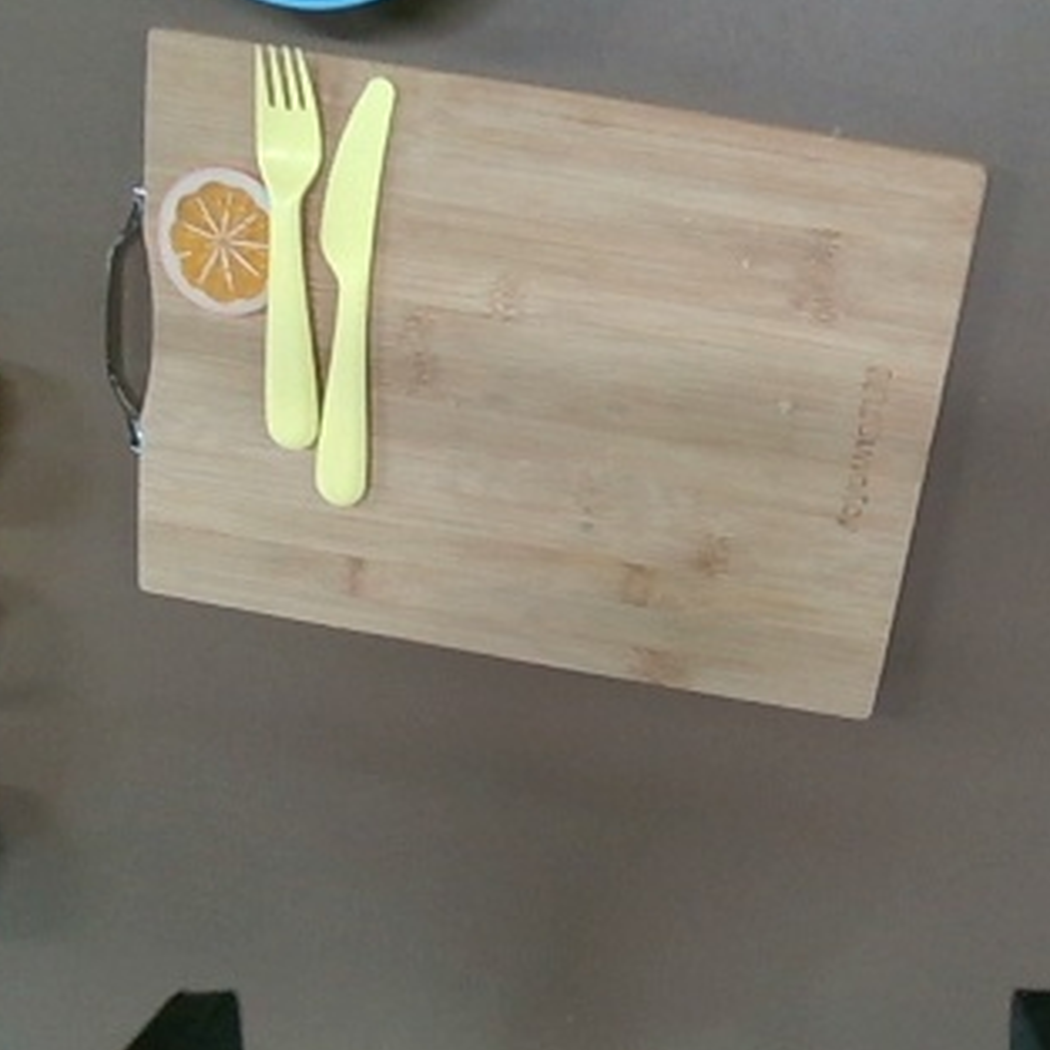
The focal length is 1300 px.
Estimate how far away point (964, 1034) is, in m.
0.628
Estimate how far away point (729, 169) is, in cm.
50.1
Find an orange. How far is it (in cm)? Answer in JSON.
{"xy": [213, 219], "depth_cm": 51.7}
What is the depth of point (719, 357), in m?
0.523
